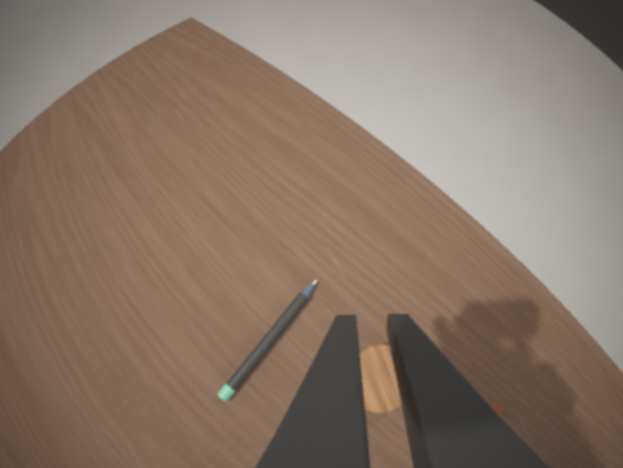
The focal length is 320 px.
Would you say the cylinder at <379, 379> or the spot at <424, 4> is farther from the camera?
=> Between the cylinder at <379, 379> and the spot at <424, 4>, the one lying at greater depth is the spot at <424, 4>.
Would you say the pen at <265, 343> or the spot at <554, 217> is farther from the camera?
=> Between the pen at <265, 343> and the spot at <554, 217>, the one lying at greater depth is the spot at <554, 217>.
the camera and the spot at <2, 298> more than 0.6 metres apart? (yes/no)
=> no
